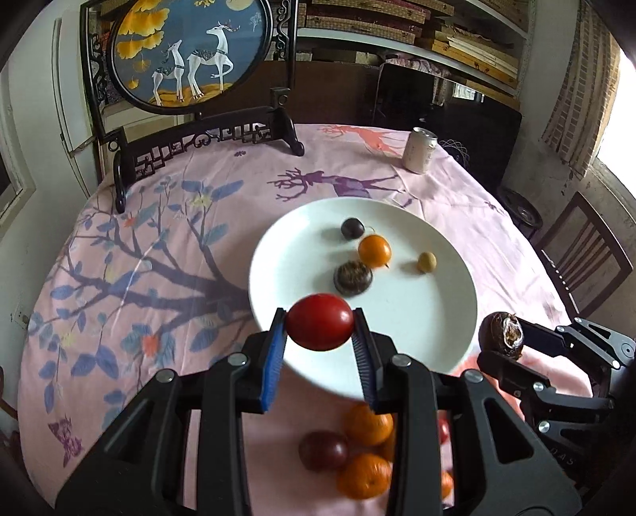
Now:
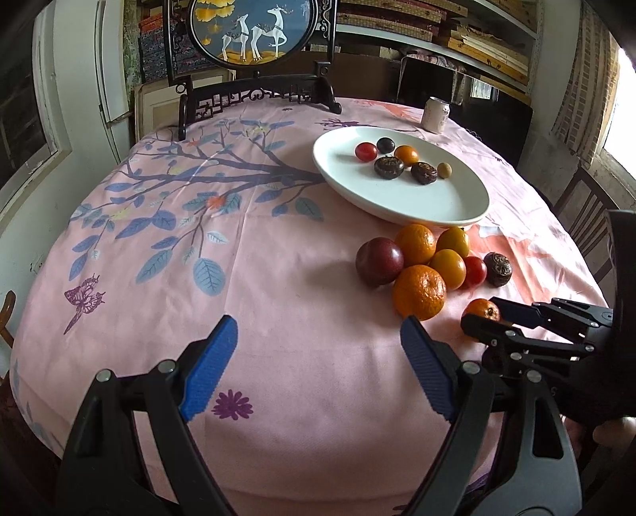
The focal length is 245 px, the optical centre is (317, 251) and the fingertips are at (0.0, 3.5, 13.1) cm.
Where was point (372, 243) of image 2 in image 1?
[314, 438]
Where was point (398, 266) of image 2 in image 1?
[343, 460]
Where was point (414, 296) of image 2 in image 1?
[356, 493]
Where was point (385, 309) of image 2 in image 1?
[330, 487]
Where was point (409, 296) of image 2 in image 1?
[351, 492]
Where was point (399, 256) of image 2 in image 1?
[344, 451]
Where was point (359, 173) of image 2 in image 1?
[314, 289]
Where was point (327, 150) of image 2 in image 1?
[271, 259]
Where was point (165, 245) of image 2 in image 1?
[115, 401]
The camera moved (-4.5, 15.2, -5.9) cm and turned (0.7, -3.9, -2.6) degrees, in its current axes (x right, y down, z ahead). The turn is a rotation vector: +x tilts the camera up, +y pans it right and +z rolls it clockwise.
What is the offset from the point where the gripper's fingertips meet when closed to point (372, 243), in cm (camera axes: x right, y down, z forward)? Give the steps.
Match in image 1: (314, 438)
Lens distortion: too large to triangulate
Depth by eye ≈ 19.3 cm
Right of the camera = (x - centre x) * depth / focal length = (372 - 317) * 19.3 / 245 = 4.3 cm
Down from the camera = (y - centre y) * depth / focal length = (243 - 251) * 19.3 / 245 = -0.6 cm
From the fingertips = (right, down, depth) - fingertips = (4.3, -0.6, 19.3) - (0.0, 3.5, 13.1) = (4.3, -4.1, 6.2) cm
Between the fingers? no
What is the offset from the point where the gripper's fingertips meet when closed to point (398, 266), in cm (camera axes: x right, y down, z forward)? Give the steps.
Match in image 1: (343, 460)
Lens distortion: too large to triangulate
Depth by eye ≈ 18.5 cm
Right of the camera ≈ 6.4 cm
Down from the camera ≈ 1.1 cm
From the fingertips = (right, down, depth) - fingertips = (6.4, 1.1, 18.5) - (0.0, 3.5, 13.1) = (6.4, -2.4, 5.4) cm
Between the fingers? no
